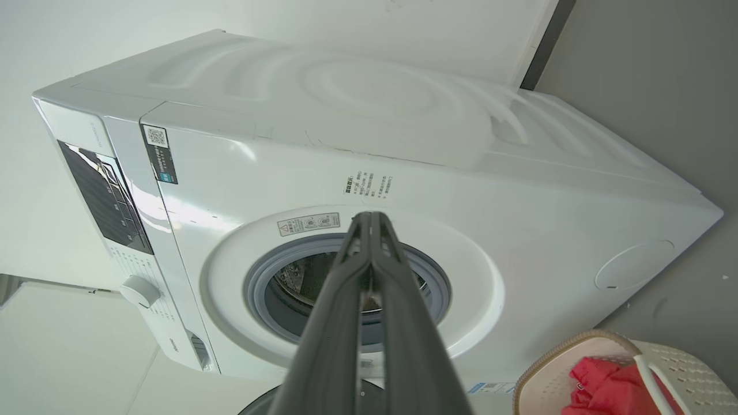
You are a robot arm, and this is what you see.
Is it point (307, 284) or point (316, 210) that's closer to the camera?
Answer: point (316, 210)
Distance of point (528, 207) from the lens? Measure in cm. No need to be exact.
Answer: 33 cm
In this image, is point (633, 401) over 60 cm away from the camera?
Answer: no
